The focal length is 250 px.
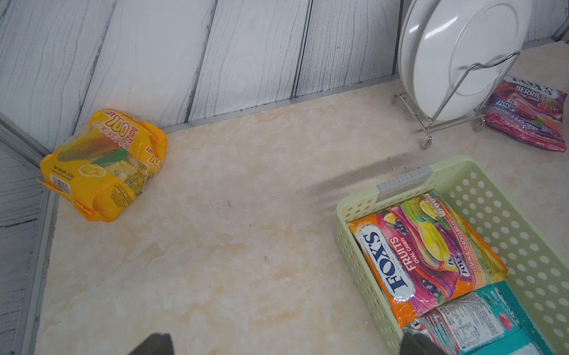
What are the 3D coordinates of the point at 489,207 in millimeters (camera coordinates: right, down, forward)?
(268, 37, 330)

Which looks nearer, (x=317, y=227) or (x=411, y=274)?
(x=411, y=274)

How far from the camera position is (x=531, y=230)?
0.950 ft

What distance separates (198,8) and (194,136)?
0.192 m

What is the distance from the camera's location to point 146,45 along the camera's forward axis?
0.401m

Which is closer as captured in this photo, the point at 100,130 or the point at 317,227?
the point at 317,227

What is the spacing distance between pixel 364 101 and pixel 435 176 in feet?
0.765

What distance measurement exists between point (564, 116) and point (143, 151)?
77.6 centimetres

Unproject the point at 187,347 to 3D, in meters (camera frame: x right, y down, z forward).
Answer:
(-0.123, 0.204, 0.298)

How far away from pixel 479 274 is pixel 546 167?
0.943 ft

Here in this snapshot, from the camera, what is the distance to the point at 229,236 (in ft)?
1.232

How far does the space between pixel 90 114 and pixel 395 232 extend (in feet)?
1.792

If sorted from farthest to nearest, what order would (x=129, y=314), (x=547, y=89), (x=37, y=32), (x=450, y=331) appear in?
1. (x=547, y=89)
2. (x=37, y=32)
3. (x=129, y=314)
4. (x=450, y=331)

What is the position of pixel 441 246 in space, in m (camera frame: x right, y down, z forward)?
(0.197, 0.082, 0.312)

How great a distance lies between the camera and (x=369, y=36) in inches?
19.69

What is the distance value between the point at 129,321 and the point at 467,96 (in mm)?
597

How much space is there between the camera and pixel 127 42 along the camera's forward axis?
39.1 centimetres

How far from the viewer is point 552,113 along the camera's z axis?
47.4cm

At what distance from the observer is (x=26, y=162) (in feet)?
1.470

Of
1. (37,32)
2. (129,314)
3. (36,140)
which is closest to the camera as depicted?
(129,314)

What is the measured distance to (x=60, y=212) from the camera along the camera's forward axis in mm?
400

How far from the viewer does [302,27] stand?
45.0 centimetres
